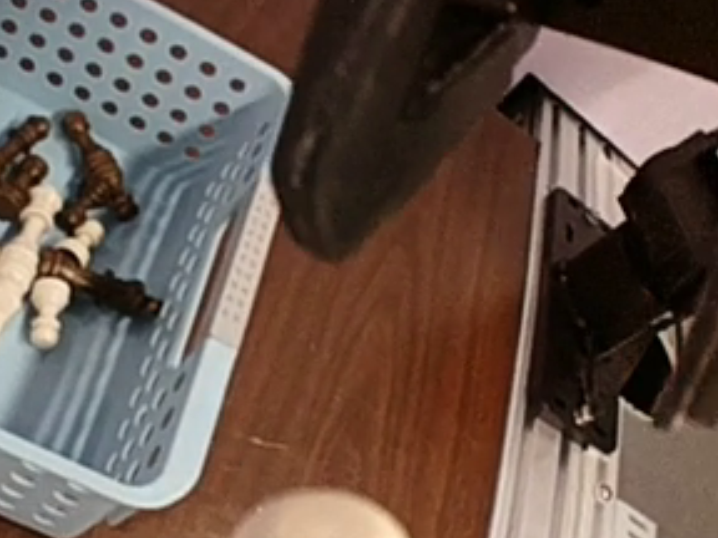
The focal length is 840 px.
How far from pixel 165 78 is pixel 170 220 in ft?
0.217

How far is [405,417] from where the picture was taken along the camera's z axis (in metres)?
0.413

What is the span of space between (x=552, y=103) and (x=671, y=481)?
0.327 meters

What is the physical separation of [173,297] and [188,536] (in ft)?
0.320

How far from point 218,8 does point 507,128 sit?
0.237 m

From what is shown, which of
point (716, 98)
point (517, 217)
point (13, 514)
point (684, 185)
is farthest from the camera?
point (716, 98)

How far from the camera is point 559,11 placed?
13.9cm

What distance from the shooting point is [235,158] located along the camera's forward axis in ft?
1.176

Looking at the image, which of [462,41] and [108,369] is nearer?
[462,41]

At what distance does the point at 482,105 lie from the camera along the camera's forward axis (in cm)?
12.5

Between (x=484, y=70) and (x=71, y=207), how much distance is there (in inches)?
10.72

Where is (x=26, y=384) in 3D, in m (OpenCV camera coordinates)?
(-0.128, 0.044, 0.304)

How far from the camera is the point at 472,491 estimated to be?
41.4 centimetres

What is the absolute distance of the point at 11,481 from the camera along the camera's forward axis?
0.789ft

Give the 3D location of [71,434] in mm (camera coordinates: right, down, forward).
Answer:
(-110, 63, 304)

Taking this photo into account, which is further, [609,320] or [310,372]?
[609,320]

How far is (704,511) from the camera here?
0.519 m

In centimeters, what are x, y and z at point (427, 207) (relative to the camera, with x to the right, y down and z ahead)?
(4.2, -3.7, 51.3)

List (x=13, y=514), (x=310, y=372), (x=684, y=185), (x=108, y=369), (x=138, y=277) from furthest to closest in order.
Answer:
(x=684, y=185)
(x=310, y=372)
(x=138, y=277)
(x=108, y=369)
(x=13, y=514)

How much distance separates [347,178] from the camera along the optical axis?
0.276 feet

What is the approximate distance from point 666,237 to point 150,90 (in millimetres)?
283

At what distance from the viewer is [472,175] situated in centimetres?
56.1

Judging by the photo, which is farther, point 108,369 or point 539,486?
point 539,486
